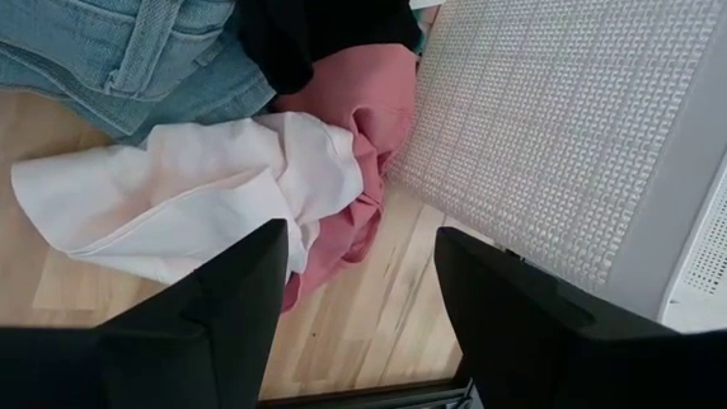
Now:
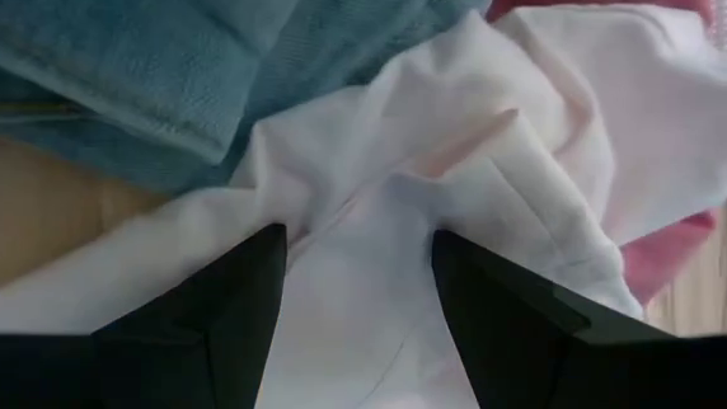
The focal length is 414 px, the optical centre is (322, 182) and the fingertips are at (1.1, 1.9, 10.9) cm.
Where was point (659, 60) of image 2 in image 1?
[324, 153]
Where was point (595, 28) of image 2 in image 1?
[308, 132]
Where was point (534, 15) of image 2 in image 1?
[291, 117]
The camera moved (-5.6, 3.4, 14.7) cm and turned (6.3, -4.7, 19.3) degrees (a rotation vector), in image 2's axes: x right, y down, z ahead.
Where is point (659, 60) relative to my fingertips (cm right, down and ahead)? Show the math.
Match in image 1: (324, 153)
Lens distortion: small
Without the rotation = (324, 153) rotated by (-6.3, 4.7, -19.3) degrees = (355, 193)
Parallax in x = 355 - 659 = -304 px
Pixels from centre = 355 - 322 = 33 px
Depth = (focal length * move right - pixels from centre * move ahead) / parallax = (414 * (-5.6) - 33 * 14.7) / (-304) = (-2318.4 - 485.1) / (-304) = -2803.5 / (-304) = 9.2 cm
Right of the camera = (x - centre x) * depth / focal length = (659 - 322) * 9.2 / 414 = 7.5 cm
Down from the camera = (y - centre y) * depth / focal length = (60 - 182) * 9.2 / 414 = -2.7 cm
Offset = (right, down, depth) - fingertips = (7.5, -2.7, 9.2) - (1.1, 1.9, 10.9) = (6.4, -4.6, -1.7) cm
Between the fingers? no
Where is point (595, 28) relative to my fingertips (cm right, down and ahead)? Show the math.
Match in image 1: (308, 132)
Lens distortion: small
Without the rotation = (308, 132) rotated by (-6.3, 4.7, -19.3) degrees = (333, 179)
Parallax in x = 333 - 595 = -262 px
Pixels from centre = 333 - 322 = 11 px
Depth = (focal length * move right - pixels from centre * move ahead) / parallax = (414 * (-5.6) - 11 * 14.7) / (-262) = (-2318.4 - 161.7) / (-262) = -2480.1 / (-262) = 9.5 cm
Right of the camera = (x - centre x) * depth / focal length = (595 - 322) * 9.5 / 414 = 6.3 cm
Down from the camera = (y - centre y) * depth / focal length = (28 - 182) * 9.5 / 414 = -3.5 cm
Offset = (right, down, depth) - fingertips = (6.3, -3.5, 9.5) - (1.1, 1.9, 10.9) = (5.2, -5.4, -1.4) cm
Between the fingers? no
